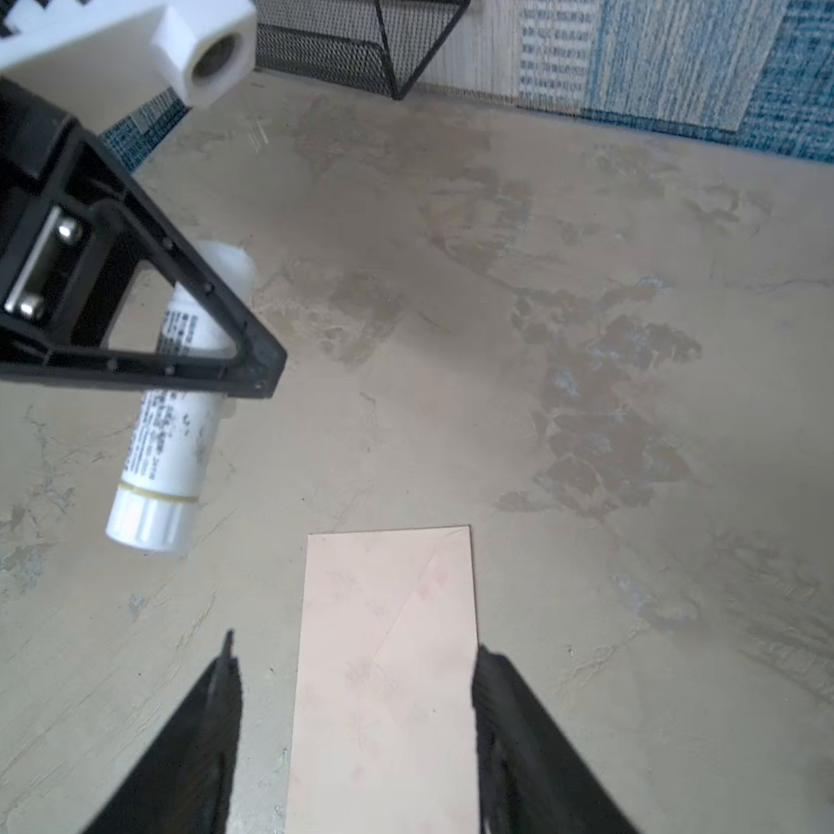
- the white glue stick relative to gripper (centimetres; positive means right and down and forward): -5.7, -0.2, 6.8
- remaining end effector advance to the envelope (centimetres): 12.1
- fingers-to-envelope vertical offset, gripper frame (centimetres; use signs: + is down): 19.8
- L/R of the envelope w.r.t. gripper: right
